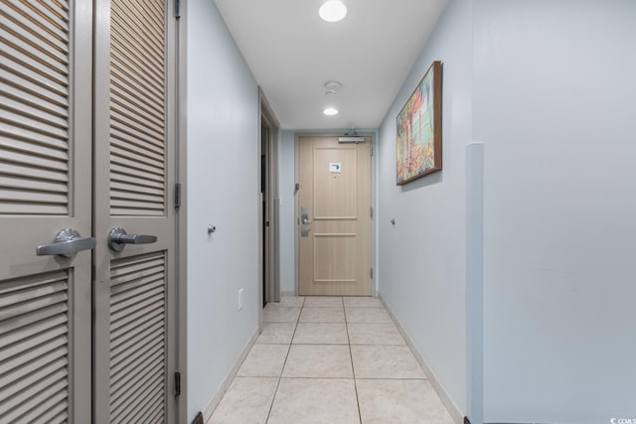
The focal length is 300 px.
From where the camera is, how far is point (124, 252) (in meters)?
0.94

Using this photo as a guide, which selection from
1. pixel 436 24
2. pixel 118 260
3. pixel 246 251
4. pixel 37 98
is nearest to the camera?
pixel 37 98

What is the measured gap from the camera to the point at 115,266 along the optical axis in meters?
0.91

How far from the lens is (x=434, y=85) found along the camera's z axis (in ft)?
5.48

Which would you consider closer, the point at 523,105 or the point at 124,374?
the point at 124,374

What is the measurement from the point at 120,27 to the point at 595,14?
1903mm

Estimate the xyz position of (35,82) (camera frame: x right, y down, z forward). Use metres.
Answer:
(-0.61, -0.28, 0.65)

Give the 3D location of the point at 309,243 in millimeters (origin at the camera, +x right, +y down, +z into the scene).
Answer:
(-110, 415, 3932)

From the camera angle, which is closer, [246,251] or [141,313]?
[141,313]

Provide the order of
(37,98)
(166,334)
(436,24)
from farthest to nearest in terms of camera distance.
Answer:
(436,24) > (166,334) > (37,98)

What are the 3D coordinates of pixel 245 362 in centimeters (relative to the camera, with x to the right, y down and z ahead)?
(-50, 106, 211)

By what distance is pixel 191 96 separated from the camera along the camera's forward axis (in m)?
1.36

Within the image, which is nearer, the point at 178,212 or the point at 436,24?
the point at 178,212

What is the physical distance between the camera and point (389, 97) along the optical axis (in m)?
2.85

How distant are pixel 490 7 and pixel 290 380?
7.31 feet

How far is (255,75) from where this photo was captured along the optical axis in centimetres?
242

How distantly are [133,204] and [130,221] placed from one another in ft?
0.23

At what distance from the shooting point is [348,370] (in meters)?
2.00

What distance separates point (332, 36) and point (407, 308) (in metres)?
2.03

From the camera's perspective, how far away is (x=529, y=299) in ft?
4.36

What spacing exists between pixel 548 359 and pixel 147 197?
179 cm

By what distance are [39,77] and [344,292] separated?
3657 millimetres

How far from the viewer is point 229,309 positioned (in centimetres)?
185
